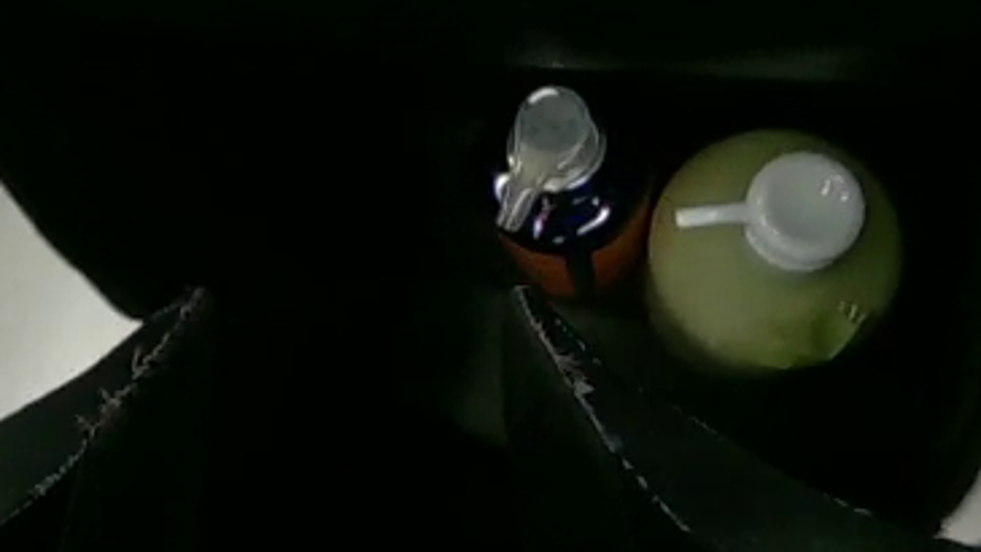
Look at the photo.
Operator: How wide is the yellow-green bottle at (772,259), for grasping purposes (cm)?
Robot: Approximately 7.2 centimetres.
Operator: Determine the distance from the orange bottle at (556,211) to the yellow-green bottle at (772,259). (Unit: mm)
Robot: Roughly 61 millimetres in a straight line.
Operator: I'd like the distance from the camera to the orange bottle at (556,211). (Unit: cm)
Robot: The orange bottle at (556,211) sits about 30.9 centimetres away.
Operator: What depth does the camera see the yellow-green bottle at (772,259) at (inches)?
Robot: Around 11.3 inches.
